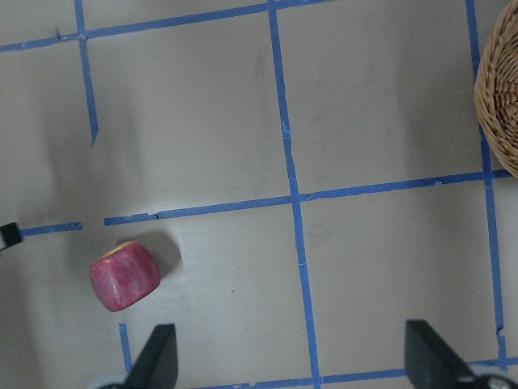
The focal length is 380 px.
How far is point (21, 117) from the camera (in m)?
0.486
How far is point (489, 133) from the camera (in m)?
0.392
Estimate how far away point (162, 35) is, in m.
0.469
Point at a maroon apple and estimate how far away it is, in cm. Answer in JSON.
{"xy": [125, 275], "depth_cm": 43.4}
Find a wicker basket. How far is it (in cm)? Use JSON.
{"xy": [504, 95], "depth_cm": 44.3}
